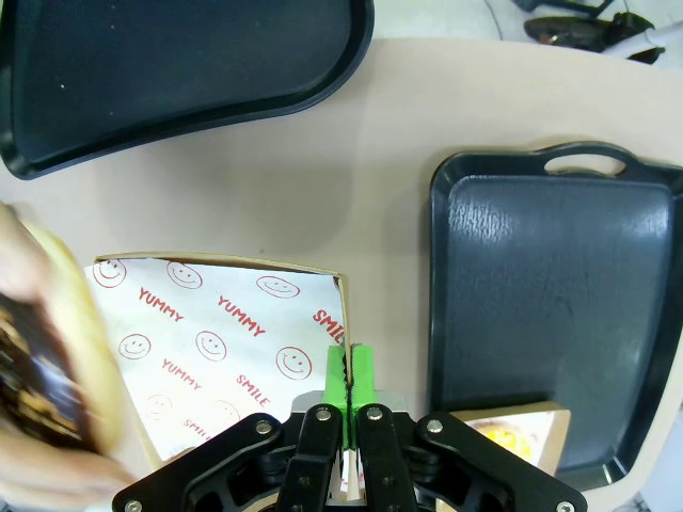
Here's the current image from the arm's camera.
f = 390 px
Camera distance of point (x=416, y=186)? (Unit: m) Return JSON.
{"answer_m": 0.311}
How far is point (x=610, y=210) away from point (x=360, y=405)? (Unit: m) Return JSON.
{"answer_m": 0.319}
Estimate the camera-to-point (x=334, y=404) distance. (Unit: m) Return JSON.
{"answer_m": 0.112}
